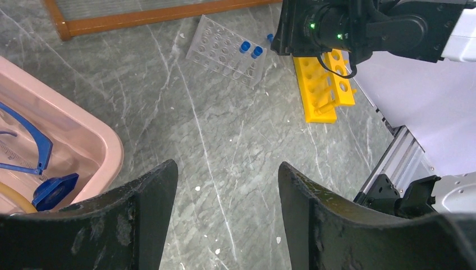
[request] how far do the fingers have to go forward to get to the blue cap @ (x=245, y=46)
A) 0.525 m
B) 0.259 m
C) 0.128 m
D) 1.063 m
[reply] B
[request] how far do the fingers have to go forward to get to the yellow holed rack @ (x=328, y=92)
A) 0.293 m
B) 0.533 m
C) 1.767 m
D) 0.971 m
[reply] A
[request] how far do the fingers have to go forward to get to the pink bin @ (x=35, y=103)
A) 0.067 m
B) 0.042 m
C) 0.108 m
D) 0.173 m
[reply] A
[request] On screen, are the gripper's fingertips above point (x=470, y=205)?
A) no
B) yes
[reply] B
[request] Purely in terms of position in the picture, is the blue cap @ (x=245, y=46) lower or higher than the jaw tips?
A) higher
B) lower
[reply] A
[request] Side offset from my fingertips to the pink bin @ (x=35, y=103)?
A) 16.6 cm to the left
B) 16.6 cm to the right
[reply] A
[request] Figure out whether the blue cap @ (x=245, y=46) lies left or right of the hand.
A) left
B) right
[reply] B
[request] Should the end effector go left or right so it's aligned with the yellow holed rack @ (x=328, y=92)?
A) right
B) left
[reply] A
